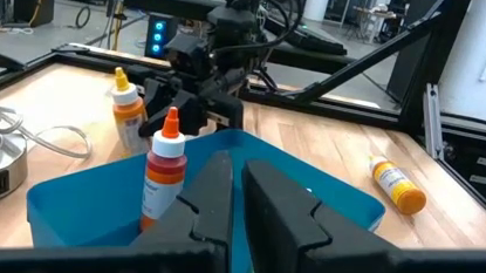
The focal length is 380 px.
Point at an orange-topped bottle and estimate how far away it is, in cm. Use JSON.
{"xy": [165, 159], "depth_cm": 32.4}
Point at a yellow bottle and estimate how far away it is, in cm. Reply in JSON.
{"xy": [405, 193], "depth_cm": 52.1}
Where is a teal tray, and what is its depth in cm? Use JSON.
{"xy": [82, 204], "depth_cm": 32.5}
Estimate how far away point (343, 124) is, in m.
0.86
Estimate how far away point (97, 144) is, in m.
0.57
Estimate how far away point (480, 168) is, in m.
0.92
